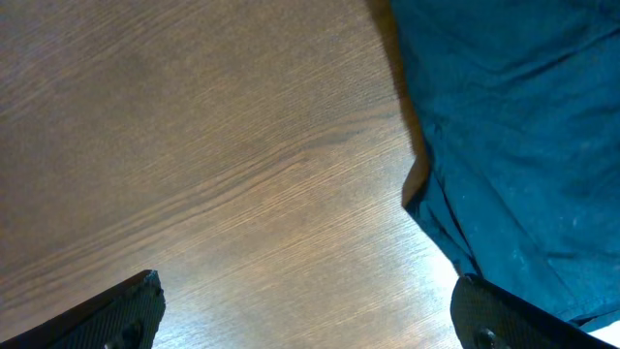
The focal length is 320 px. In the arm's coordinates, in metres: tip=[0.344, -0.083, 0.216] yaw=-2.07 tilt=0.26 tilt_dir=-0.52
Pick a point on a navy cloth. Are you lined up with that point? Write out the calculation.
Navy cloth: pixel (511, 61)
Where the gripper would land: (307, 170)
Gap right in the image ≈ 0.172 m
Gap up in the image ≈ 0.100 m
Image right, in the arm's axes = (cos(yaw), sin(yaw)) = (cos(-2.07), sin(-2.07)) = (-0.479, -0.878)
Image up, in the arm's axes = (-sin(yaw), cos(yaw)) = (0.878, -0.479)
Move = gap right × image right + gap up × image up = 0.172 × (-0.479, -0.878) + 0.100 × (0.878, -0.479) = (0.005, -0.199) m
New position = tip + move = (0.344, -0.083) + (0.005, -0.199) = (0.349, -0.282) m
Distance to move = √(0.005² + (-0.199)²) = 0.199 m
Lined up (within 0.02 m)? 0.199 ≥ 0.02, so no
